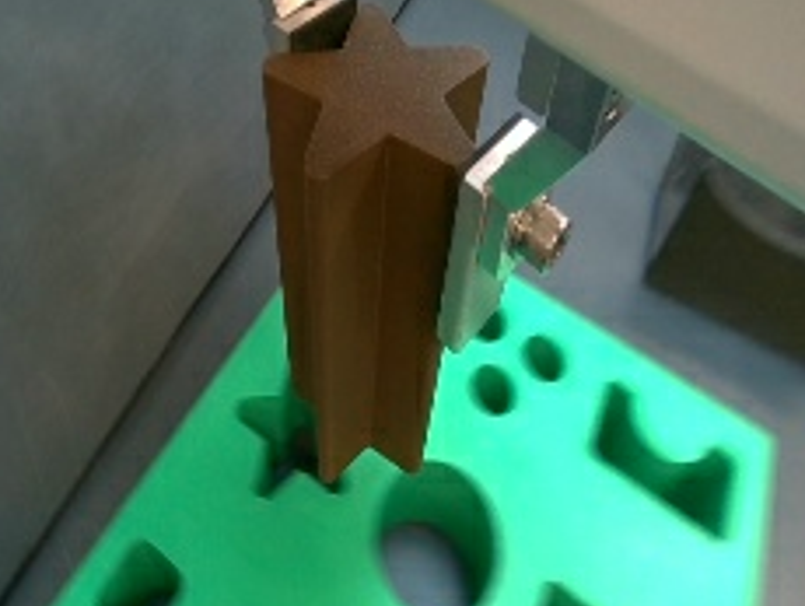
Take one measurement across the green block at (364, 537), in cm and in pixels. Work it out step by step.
Real span ≈ 27.9 cm
Edges: (106, 537), (764, 537)
Span in pixels = 764 − 106 = 658 px
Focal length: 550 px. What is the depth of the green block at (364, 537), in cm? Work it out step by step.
Depth = focal length × real span ÷ span in pixels = 550 × 27.9 ÷ 658 = 23.3 cm
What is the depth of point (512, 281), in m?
0.293
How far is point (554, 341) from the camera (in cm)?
27.8
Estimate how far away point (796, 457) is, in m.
0.315
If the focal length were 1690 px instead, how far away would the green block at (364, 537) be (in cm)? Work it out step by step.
Depth = focal length × real span ÷ span in pixels = 1690 × 27.9 ÷ 658 = 71.7 cm
